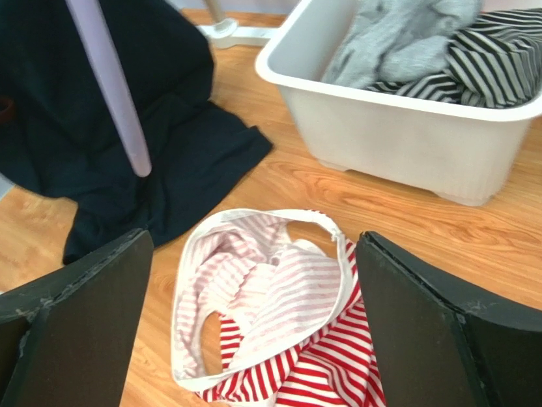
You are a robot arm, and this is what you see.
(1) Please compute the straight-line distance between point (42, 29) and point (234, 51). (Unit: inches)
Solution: 14.2 inches
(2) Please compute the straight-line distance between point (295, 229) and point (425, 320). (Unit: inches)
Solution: 16.8 inches
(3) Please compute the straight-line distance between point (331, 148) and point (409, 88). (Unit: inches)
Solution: 4.4 inches
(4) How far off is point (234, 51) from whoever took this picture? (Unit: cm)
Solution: 76.3 centimeters
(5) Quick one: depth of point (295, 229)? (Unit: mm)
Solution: 516 millimeters
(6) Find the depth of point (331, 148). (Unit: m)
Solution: 0.492 meters
